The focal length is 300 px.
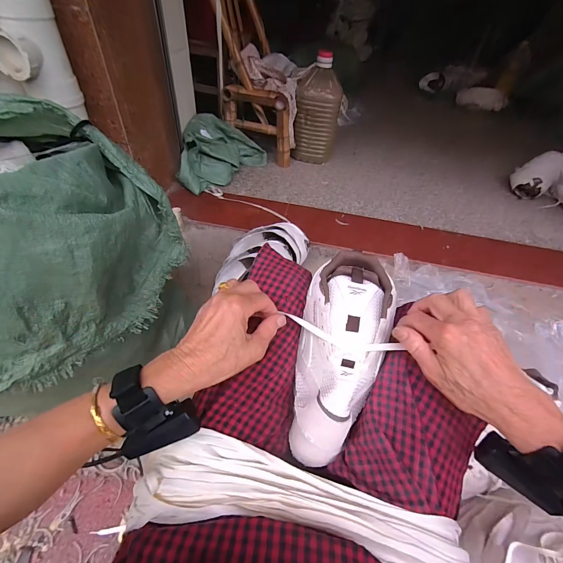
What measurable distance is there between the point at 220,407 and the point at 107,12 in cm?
94.6

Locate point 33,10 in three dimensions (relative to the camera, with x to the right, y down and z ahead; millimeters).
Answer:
(-529, -579, 632)

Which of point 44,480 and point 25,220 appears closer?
point 44,480

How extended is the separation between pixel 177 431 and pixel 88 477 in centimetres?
53.7

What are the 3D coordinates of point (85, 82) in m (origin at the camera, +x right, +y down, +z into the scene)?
(-0.507, -0.514, 0.765)

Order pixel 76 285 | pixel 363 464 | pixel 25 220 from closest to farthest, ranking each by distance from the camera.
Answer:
pixel 363 464
pixel 25 220
pixel 76 285

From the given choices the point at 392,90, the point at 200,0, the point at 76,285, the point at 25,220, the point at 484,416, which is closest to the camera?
the point at 484,416

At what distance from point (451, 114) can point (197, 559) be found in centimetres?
256.2

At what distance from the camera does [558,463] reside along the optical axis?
9.32 inches

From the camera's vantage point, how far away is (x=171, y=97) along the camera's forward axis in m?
1.006

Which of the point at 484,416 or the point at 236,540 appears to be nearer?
the point at 236,540

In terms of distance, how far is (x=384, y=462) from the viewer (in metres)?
0.322

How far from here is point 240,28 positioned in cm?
123.4

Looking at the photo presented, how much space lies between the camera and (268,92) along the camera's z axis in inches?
46.06

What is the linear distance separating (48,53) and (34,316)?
26.07 inches

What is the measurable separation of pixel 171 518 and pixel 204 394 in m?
0.118

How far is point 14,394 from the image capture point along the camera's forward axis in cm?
45.3

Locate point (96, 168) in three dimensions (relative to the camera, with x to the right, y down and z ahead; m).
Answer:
(-0.322, -0.197, 0.516)

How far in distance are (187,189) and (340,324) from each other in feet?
3.297

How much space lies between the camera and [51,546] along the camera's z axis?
0.579 meters

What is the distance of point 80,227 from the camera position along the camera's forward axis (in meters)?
0.427

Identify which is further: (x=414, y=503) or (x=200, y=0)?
(x=200, y=0)

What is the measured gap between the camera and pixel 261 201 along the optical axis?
1.162 metres
